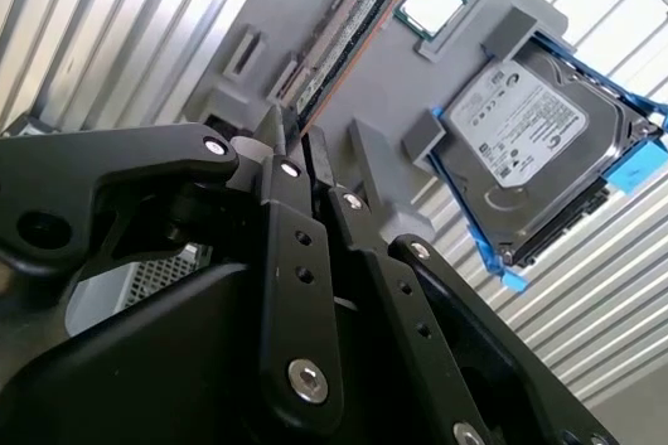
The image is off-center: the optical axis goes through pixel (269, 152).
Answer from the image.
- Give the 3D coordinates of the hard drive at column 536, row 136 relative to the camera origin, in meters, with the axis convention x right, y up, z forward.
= (0.156, 0.010, 0.289)
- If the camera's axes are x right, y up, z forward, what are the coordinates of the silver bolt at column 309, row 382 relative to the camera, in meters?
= (0.005, -0.029, 0.063)
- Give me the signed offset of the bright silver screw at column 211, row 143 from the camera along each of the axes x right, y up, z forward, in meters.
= (-0.013, 0.002, 0.110)
